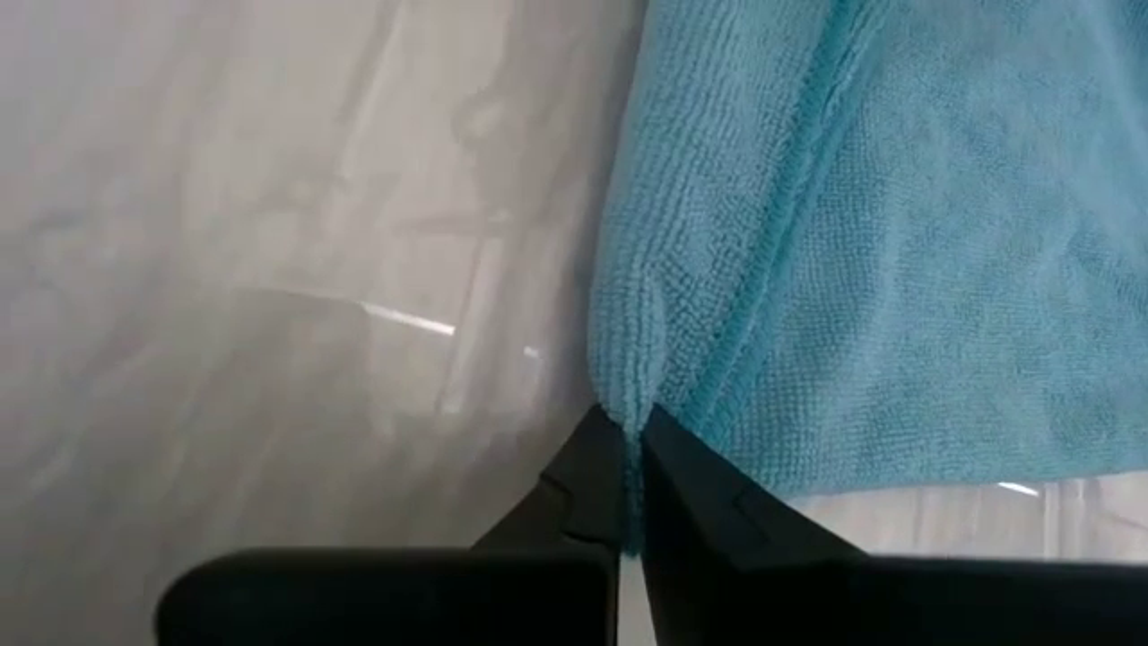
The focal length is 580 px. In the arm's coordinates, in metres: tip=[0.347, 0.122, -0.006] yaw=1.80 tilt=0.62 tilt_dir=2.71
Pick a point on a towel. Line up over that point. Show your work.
Towel: at (870, 289)
Where the gripper would land: (608, 422)
Offset right in the image ≈ 0.067 m
Offset up in the image ≈ 0.032 m
Image right, in the arm's axes = (cos(yaw), sin(yaw)) = (cos(1.80), sin(1.80)) = (-0.227, 0.974)
Image up, in the arm's axes = (-sin(yaw), cos(yaw)) = (-0.974, -0.227)
Move = offset right * image right + offset up * image up = 0.067 * (-0.227, 0.974) + 0.032 * (-0.974, -0.227) = (-0.046, 0.058) m
Target = tip + move = (0.347, 0.122) + (-0.046, 0.058) = (0.301, 0.180) m
Distance to move = sqrt((-0.046)^2 + 0.058^2) = 0.074 m
Lined up before the move (within 0.02 m)? 0.074 >= 0.02, so no
